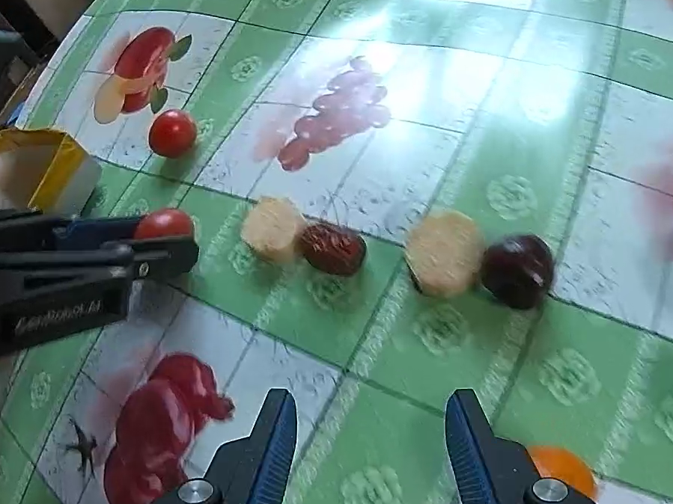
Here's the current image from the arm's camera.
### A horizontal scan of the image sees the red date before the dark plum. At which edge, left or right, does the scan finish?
right

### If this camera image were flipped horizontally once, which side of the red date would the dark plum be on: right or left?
left

